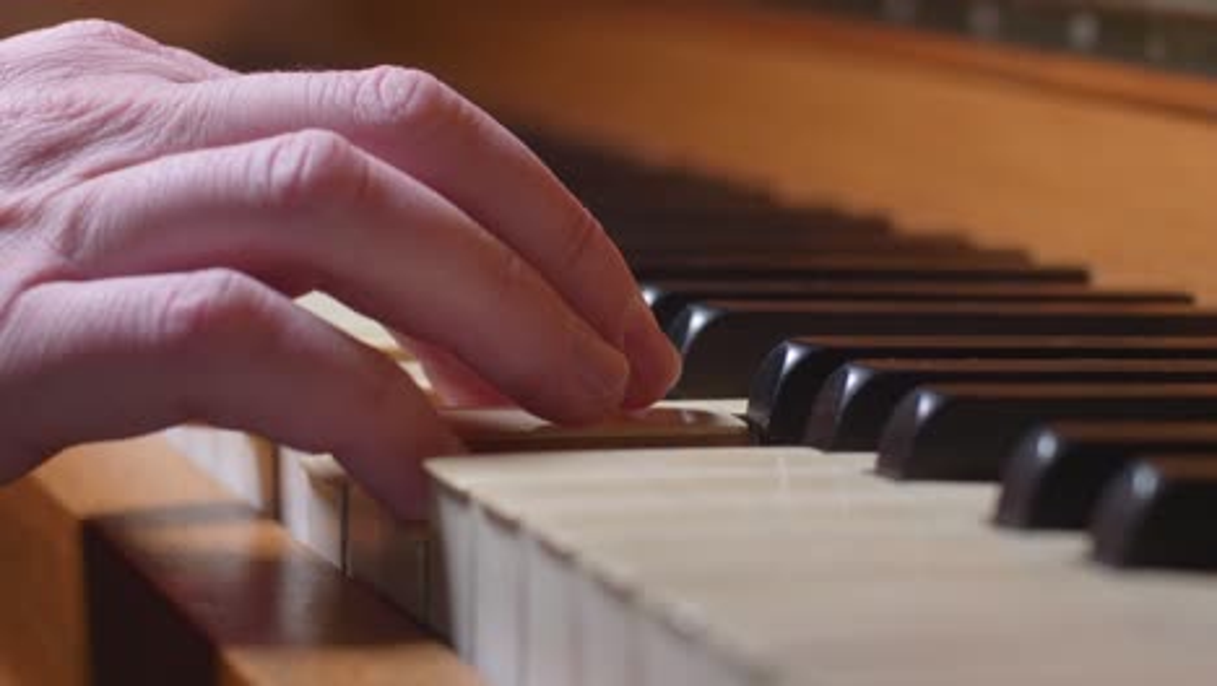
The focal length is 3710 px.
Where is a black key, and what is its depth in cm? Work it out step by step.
Location: (882, 289)
Edges: (643, 294), (1189, 300)
Size in the image = √((1189 - 643)² + (300 - 294)²) = 546 px
True size ≈ 9.0 cm
Depth = focal length · true size / size in the image = 3710 · 9.0 / 546 = 61.2 cm
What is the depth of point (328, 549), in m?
0.535
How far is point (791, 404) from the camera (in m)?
0.529
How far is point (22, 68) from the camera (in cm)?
59.7
